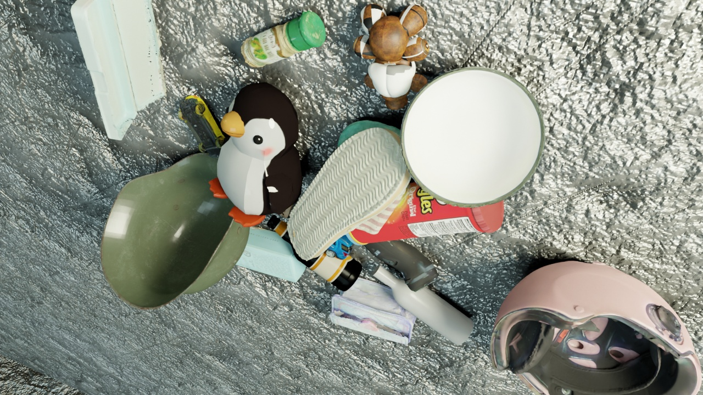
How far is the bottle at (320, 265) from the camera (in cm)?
88.2
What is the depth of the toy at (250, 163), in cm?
71.7
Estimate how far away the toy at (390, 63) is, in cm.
57.4
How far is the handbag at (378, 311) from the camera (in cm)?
95.1
